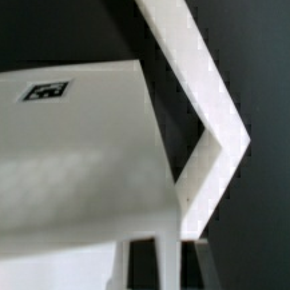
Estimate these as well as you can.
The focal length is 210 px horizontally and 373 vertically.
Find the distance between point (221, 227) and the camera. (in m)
Depth: 0.233m.
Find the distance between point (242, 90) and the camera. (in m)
Depth: 0.204m.
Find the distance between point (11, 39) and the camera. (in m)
Depth: 0.154m.
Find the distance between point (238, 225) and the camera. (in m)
Depth: 0.238m.
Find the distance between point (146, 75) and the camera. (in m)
Depth: 0.181m.
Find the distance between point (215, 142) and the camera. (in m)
Depth: 0.183m.
